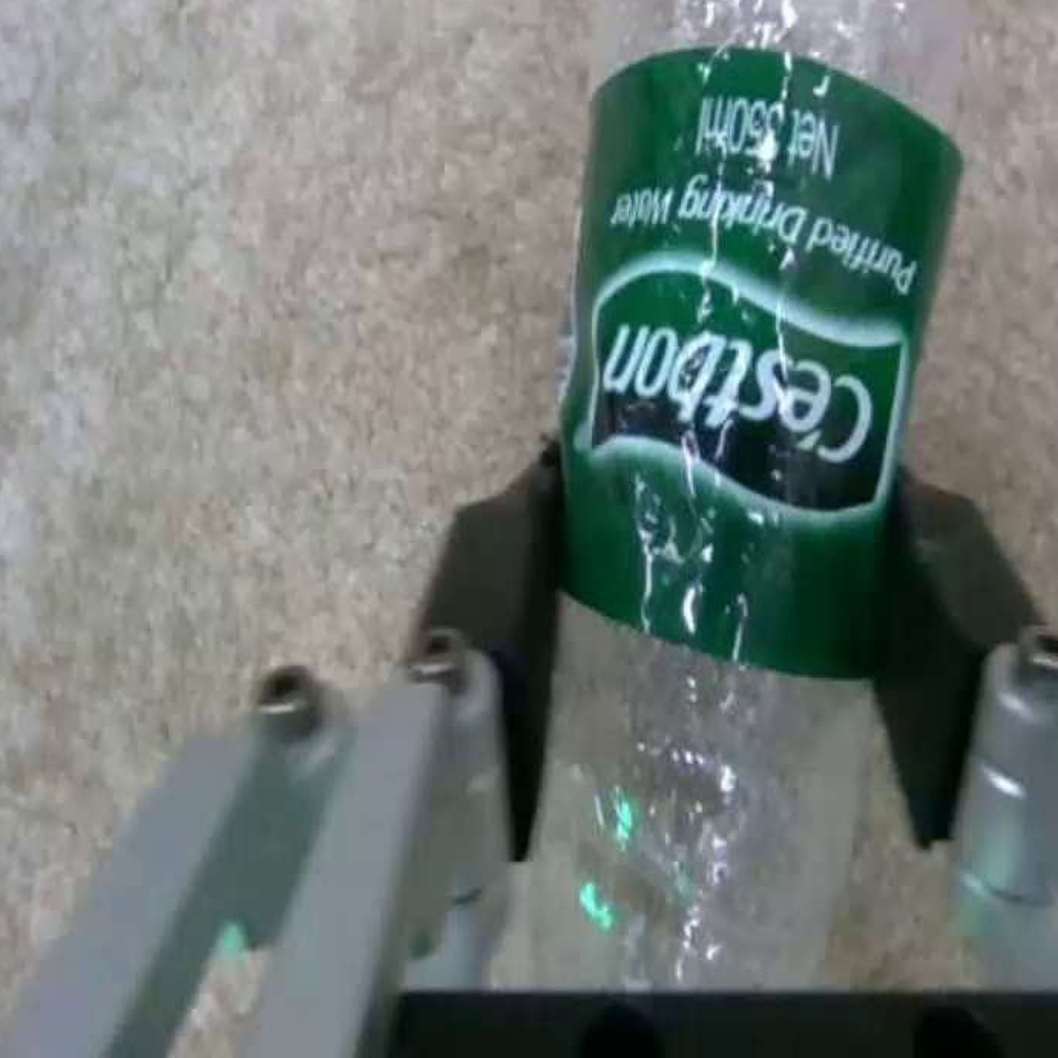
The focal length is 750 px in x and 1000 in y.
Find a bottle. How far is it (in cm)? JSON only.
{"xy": [768, 189], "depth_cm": 9.3}
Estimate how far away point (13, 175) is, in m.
0.174
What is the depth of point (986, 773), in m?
0.083
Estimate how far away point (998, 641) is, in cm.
8.4
